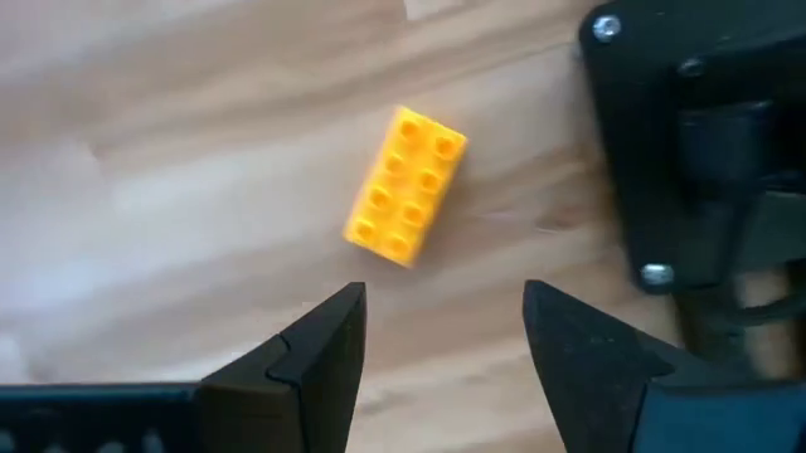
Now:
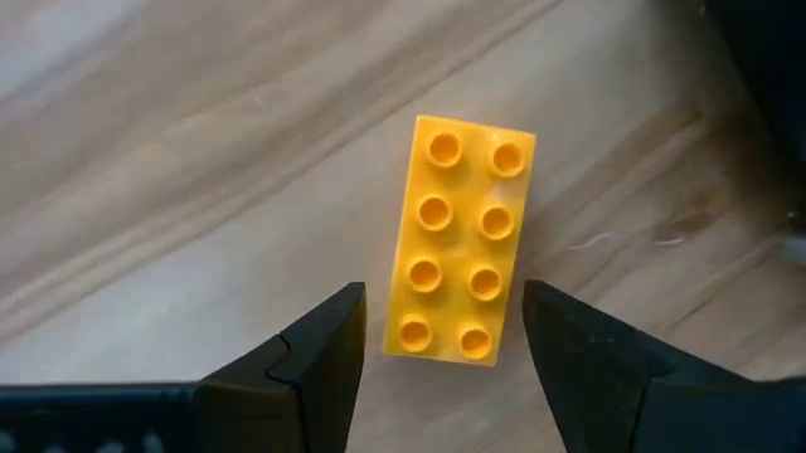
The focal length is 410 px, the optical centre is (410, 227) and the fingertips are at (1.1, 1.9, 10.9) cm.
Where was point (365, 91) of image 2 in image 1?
[378, 82]
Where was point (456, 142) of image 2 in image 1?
[416, 128]
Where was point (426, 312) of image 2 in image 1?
[374, 221]
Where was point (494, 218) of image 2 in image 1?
[429, 180]
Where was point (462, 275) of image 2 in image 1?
[401, 207]
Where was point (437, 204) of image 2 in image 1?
[398, 162]
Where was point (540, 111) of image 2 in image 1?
[484, 124]
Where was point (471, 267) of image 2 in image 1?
[408, 204]
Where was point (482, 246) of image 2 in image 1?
[418, 194]
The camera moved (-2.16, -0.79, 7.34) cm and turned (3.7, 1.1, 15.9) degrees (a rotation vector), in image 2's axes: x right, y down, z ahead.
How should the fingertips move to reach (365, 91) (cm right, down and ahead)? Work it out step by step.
Match in image 1: (378, 82)
Lens distortion: small
Without the rotation = (378, 82) rotated by (-3.7, -1.1, -15.9) degrees = (337, 126)
Parallax in y = 126 - 91 = 35 px
Pixels from centre = 126 - 227 = -101 px
Depth = (focal length * move down - pixels from centre * move ahead) / parallax = (410 * (-0.79) - (-101) * 7.34) / 35 = (-323.9 - (-741.34)) / 35 = 417.44 / 35 = 11.9 cm
Right of the camera = (x - centre x) * depth / focal length = (365 - 410) * 11.9 / 410 = -1.3 cm
Down from the camera = (y - centre y) * depth / focal length = (91 - 227) * 11.9 / 410 = -3.9 cm
Offset = (right, down, depth) - fingertips = (-1.3, -3.9, 11.9) - (1.1, 1.9, 10.9) = (-2.4, -5.8, 1.0) cm
Between the fingers? no
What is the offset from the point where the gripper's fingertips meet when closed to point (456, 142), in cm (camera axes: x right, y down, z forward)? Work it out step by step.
Match in image 1: (416, 128)
Lens distortion: small
Without the rotation = (416, 128) rotated by (-3.7, -1.1, -15.9) degrees = (385, 158)
Parallax in x = 385 - 456 = -71 px
Pixels from centre = 385 - 410 = -25 px
Depth = (focal length * move right - pixels from centre * move ahead) / parallax = (410 * (-2.16) - (-25) * 7.34) / (-71) = (-885.6 - (-183.5)) / (-71) = -702.1 / (-71) = 9.9 cm
Right of the camera = (x - centre x) * depth / focal length = (456 - 410) * 9.9 / 410 = 1.1 cm
Down from the camera = (y - centre y) * depth / focal length = (142 - 227) * 9.9 / 410 = -2.1 cm
Offset = (right, down, depth) - fingertips = (1.1, -2.1, 9.9) - (1.1, 1.9, 10.9) = (0.0, -4.0, -1.0) cm
Between the fingers? no
